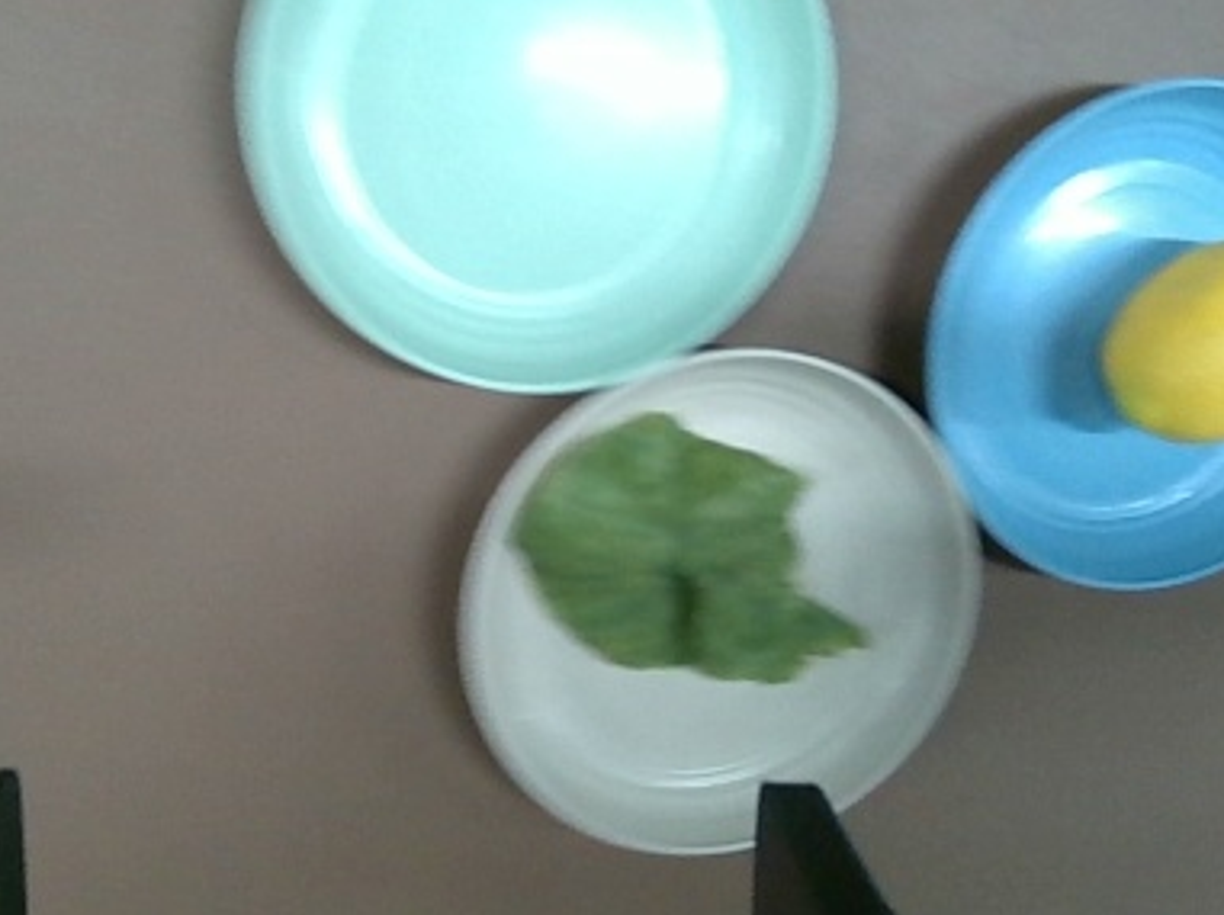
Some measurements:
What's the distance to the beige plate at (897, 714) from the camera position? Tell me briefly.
19.2 in.
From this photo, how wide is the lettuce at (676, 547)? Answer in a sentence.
I'd say 3.9 in.
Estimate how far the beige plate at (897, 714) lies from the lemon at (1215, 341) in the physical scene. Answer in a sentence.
My estimate is 7.1 in.
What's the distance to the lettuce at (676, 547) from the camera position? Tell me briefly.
Maybe 17.7 in.
